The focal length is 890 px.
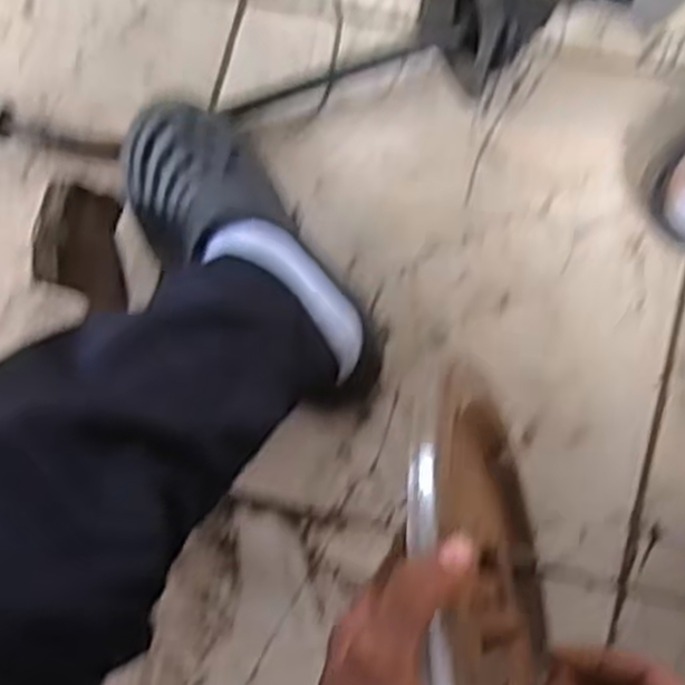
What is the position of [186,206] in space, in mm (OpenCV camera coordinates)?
(-108, -94, 659)

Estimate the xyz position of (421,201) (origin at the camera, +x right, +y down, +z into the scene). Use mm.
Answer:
(64, -110, 704)

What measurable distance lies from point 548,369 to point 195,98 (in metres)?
0.359

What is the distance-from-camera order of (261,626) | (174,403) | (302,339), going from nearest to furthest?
(174,403)
(302,339)
(261,626)

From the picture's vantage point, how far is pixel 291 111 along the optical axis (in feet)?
2.416

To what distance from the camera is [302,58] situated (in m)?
0.744

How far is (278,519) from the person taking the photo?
68.1 cm

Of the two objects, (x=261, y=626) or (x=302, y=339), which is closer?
(x=302, y=339)

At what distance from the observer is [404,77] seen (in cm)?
72.6

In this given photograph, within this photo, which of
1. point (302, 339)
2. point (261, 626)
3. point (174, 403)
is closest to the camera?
point (174, 403)

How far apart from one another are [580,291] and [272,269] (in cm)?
23.5

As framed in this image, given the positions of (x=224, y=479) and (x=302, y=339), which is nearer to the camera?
(x=224, y=479)

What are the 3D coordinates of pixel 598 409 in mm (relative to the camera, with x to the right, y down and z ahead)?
(194, 51, 649)

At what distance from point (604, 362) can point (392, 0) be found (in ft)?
1.113

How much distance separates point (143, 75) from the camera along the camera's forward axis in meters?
0.770

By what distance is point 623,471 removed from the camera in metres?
0.636

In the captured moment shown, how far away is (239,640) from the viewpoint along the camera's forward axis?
0.669m

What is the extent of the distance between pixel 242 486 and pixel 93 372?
219 millimetres

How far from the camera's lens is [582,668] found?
405mm

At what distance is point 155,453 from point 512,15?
1.305ft

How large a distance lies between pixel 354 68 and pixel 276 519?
1.194ft

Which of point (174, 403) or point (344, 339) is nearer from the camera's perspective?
point (174, 403)

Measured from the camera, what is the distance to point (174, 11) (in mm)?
775
